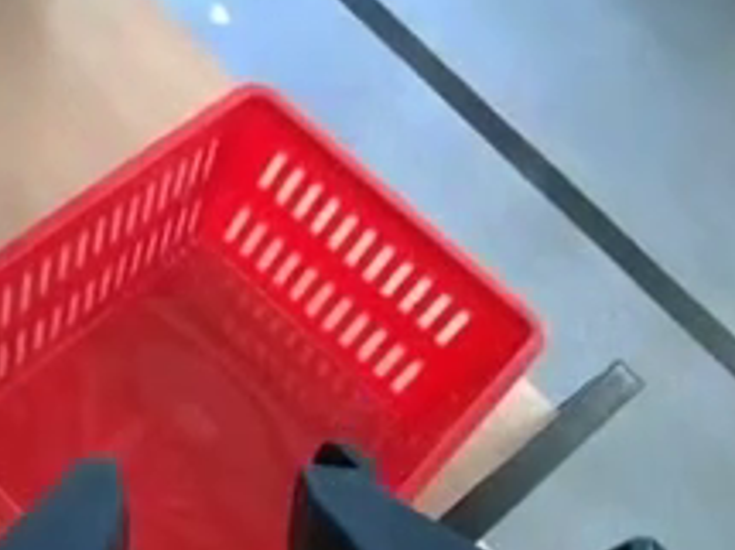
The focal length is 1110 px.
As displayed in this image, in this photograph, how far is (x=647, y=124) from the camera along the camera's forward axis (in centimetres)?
237.4

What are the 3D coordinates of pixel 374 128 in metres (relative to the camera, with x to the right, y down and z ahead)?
(0.001, -0.264, 2.067)

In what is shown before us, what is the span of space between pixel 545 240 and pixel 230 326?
174.2 centimetres

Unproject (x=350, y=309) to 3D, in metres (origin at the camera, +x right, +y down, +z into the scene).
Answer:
(-0.007, 0.011, 0.355)

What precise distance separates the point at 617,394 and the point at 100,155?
18.3cm

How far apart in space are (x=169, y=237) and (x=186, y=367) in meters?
0.042

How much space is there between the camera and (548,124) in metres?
2.258

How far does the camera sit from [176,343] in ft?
1.124

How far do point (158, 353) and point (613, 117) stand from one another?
2104mm

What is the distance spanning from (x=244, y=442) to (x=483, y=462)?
2.95 inches

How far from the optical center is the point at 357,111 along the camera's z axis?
2073 mm

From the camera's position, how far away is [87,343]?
0.330 meters

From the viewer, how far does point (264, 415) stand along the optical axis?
1.121 ft

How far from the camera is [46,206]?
35.1 centimetres

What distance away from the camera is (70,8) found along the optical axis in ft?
1.332

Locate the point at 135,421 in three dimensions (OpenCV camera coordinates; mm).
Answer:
(-69, 44, 322)

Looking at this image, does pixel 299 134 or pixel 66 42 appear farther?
pixel 66 42

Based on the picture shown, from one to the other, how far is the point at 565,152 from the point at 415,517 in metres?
2.178

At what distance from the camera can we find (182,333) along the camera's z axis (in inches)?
13.62
